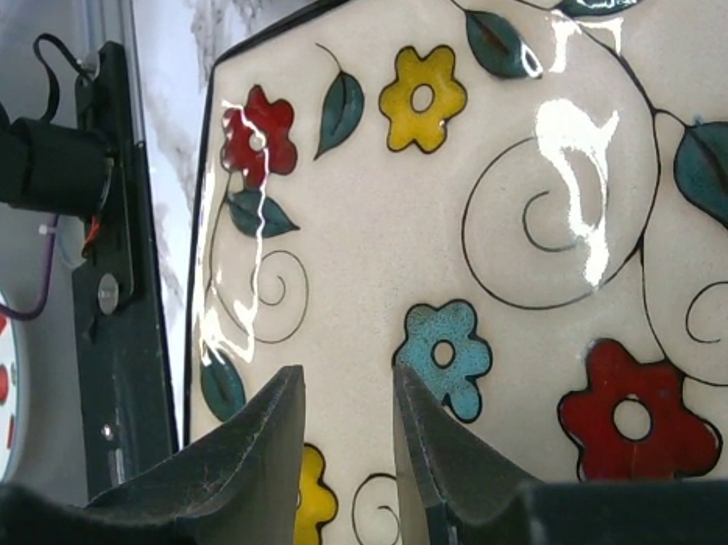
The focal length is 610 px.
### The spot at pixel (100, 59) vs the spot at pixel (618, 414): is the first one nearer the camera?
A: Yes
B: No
B

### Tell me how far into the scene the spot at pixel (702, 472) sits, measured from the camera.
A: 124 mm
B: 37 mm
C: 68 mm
A

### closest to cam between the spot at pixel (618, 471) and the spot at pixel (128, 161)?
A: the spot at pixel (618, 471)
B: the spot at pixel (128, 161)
A

